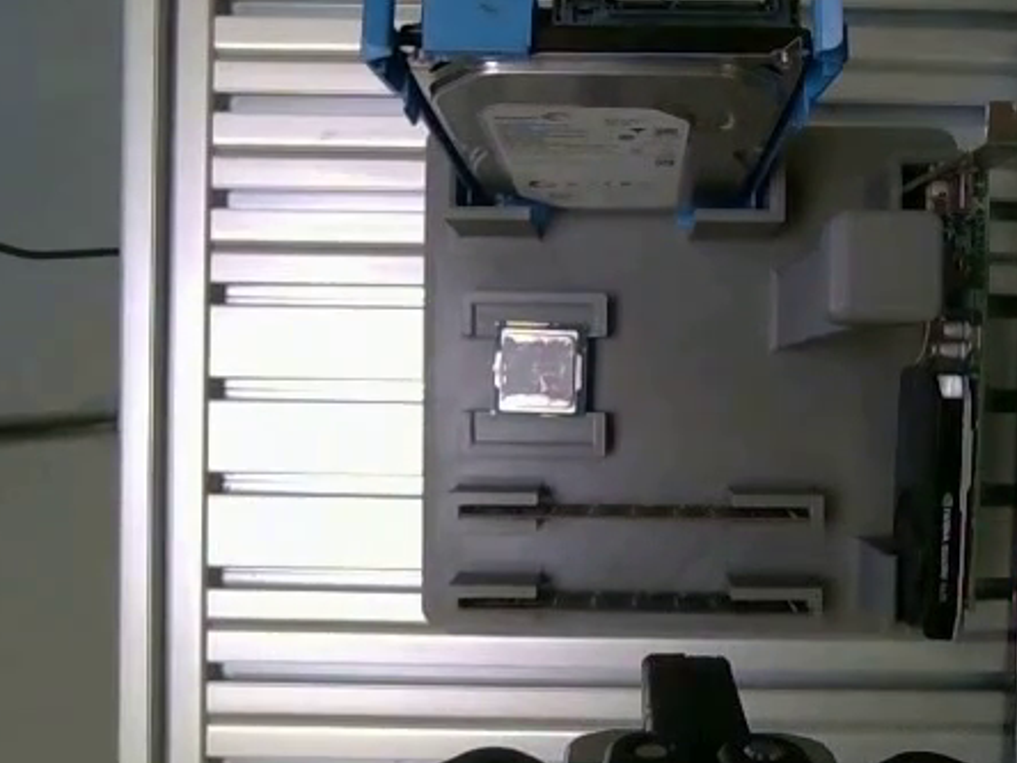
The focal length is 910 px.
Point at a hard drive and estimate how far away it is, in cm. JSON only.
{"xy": [594, 101], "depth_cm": 24.3}
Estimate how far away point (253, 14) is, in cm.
37.3
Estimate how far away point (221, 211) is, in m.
0.37
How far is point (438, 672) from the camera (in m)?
0.38
